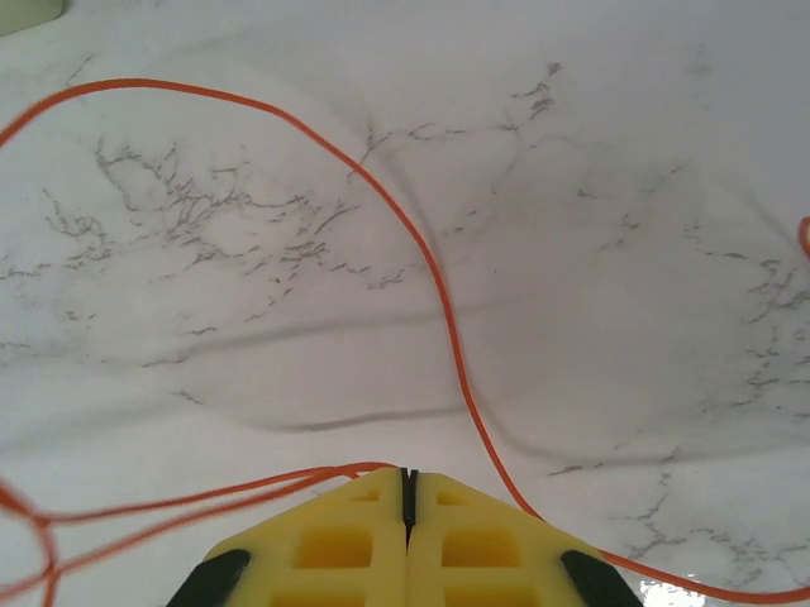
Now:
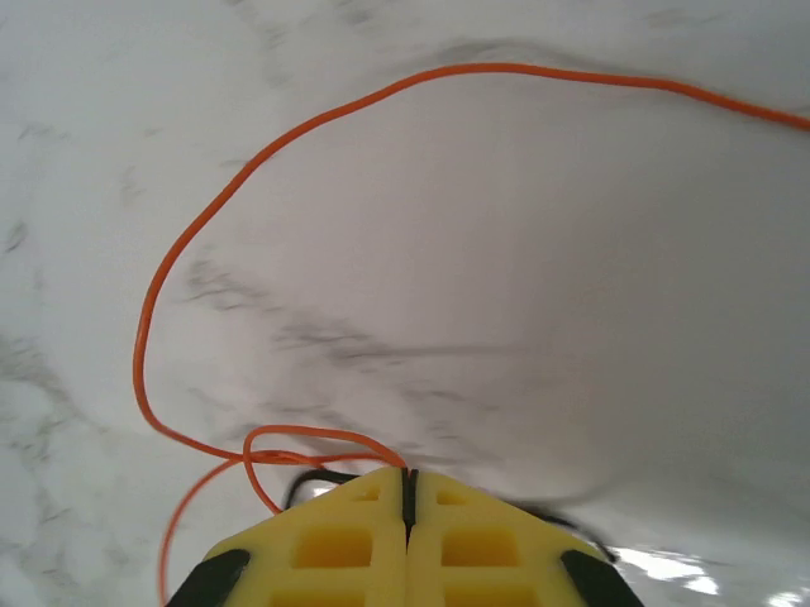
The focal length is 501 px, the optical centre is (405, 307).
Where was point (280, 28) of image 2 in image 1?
out of view
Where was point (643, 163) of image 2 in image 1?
[76, 406]
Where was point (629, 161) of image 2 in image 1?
[69, 405]
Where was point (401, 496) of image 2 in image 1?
on the gripper
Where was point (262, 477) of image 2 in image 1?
out of view
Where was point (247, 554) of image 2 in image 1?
on the gripper
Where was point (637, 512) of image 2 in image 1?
out of view
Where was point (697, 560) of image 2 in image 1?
out of view
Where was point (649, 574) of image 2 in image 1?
out of view
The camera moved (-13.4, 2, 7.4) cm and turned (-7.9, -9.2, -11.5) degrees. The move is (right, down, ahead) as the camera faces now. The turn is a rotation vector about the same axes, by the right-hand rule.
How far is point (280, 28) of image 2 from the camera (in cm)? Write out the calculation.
Match in image 1: out of view, so can't triangulate
Depth by eye ≈ 13.5 cm
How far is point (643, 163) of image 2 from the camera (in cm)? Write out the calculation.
Match in image 1: (76, 406)
Lens distortion: small
Without the rotation = (76, 406) rotated by (7.9, 9.2, 11.5) degrees = (178, 277)
Parallax in x = 178 - 643 = -465 px
Pixels from centre = 178 - 405 = -227 px
Depth = (focal length * move right - pixels from centre * move ahead) / parallax = (501 * (-13.4) - (-227) * 7.4) / (-465) = (-6713.4 - (-1679.8)) / (-465) = -5033.6 / (-465) = 10.8 cm
